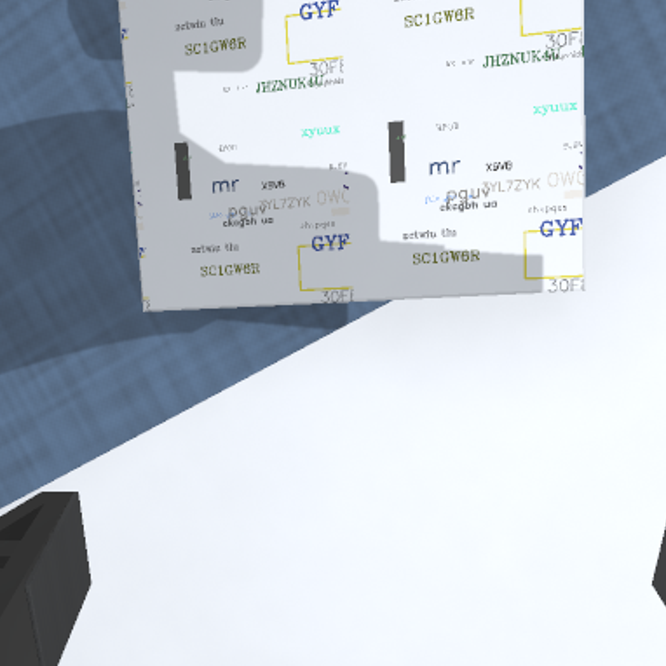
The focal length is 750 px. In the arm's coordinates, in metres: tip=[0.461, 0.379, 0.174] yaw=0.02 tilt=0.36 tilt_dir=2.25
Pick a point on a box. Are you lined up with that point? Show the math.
Box: pixel (353, 105)
Where the gripper would land: (439, 385)
Offset right in the picture ≈ -0.024 m
Offset up in the picture ≈ 0.090 m
Picture right, in the arm's axes = (cos(yaw), sin(yaw)) = (cos(0.02), sin(0.02)) = (1.000, 0.020)
Picture up, in the arm's axes = (-sin(yaw), cos(yaw)) = (-0.020, 1.000)
Move = offset right · picture right + offset up · picture up = -0.024 · (1.000, 0.020) + 0.090 · (-0.020, 1.000) = (-0.026, 0.090) m
Target = tip + move = (0.461, 0.379) + (-0.026, 0.090) = (0.435, 0.469) m
Distance to move = √((-0.026)² + 0.090²) = 0.094 m
Lined up (within 0.02 m)? 0.094 ≥ 0.02, so no
